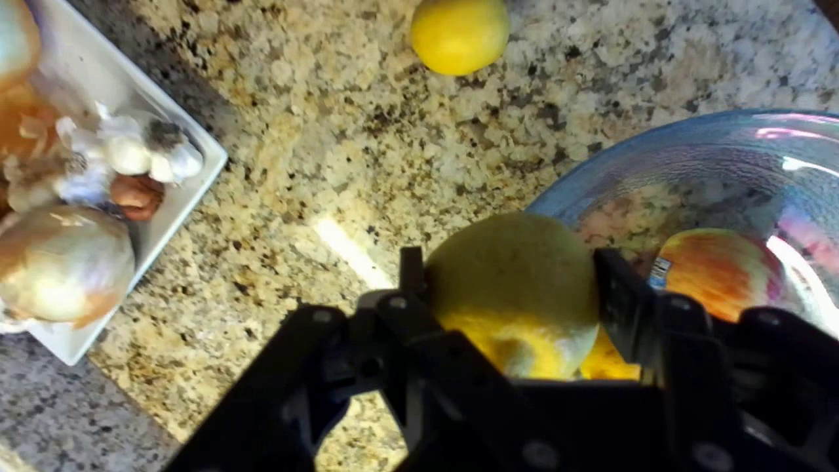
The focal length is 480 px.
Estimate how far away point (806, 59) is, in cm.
30.8
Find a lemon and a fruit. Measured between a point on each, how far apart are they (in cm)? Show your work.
Lemon: pixel (459, 27), depth ~ 28.3 cm
Fruit: pixel (715, 266), depth ~ 27.8 cm
Gap across the image ~ 20.4 cm
Depth gap = 28.3 - 27.8 = 0.5 cm
Total distance = sqrt(gap across the image**2 + depth gap**2) = sqrt(20.4**2 + 0.5**2) = 20.4 cm
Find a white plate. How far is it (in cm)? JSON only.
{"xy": [82, 59], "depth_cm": 37.2}
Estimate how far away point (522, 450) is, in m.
0.070
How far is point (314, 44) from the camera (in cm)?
35.4
